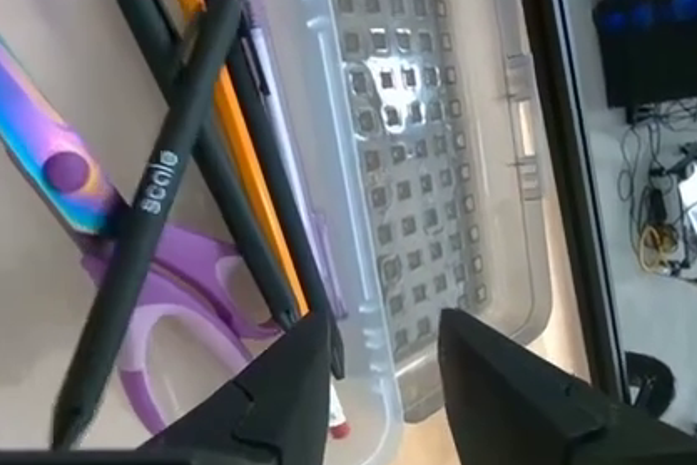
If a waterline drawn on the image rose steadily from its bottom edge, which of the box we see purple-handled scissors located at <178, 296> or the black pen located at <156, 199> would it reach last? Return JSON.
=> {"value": "the black pen"}
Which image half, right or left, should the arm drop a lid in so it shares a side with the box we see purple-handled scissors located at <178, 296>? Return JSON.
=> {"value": "left"}
